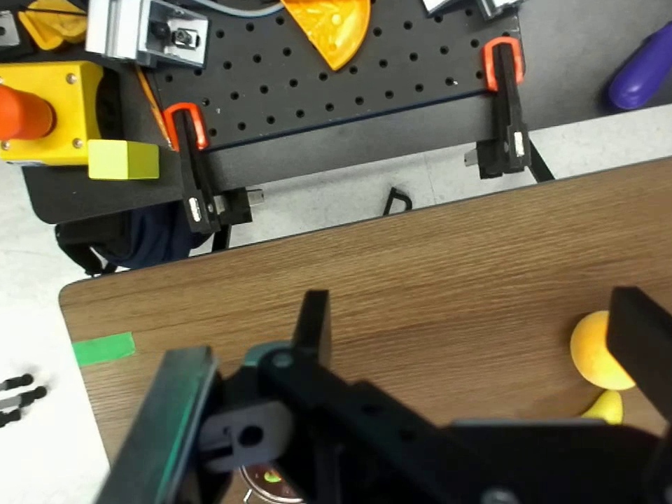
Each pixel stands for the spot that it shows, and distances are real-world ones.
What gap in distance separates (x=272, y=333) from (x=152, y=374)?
0.416 ft

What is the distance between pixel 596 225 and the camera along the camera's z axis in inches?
17.57

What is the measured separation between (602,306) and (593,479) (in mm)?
431

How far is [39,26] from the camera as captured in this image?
0.45 m

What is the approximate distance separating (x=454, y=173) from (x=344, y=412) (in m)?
1.08

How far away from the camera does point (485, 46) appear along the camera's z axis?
1.370 ft

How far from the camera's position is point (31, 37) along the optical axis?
469mm

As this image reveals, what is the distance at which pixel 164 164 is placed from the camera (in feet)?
1.57

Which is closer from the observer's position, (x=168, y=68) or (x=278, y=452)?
(x=278, y=452)

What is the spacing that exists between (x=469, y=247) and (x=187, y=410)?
39.4 centimetres

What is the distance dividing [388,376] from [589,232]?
229mm

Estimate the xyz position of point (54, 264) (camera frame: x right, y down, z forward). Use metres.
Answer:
(-0.677, 0.030, 1.315)

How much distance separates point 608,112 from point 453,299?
0.21m

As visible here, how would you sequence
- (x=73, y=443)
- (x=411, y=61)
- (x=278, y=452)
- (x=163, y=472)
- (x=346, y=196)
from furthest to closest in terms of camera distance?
1. (x=73, y=443)
2. (x=346, y=196)
3. (x=411, y=61)
4. (x=278, y=452)
5. (x=163, y=472)

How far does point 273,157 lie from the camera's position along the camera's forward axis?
468 millimetres

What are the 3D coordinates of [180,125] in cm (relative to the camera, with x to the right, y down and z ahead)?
(-13.1, -10.8, 45.3)

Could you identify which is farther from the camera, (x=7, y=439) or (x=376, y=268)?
(x=7, y=439)

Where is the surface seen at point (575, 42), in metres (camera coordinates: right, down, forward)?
(0.205, -0.179, 0.423)

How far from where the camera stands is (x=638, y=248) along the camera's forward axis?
44.5 centimetres

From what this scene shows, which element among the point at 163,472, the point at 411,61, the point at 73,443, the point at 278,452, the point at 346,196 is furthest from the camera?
the point at 73,443

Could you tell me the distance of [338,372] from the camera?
49.4 cm

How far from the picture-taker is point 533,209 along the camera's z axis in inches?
17.73

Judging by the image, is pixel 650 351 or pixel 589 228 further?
pixel 589 228
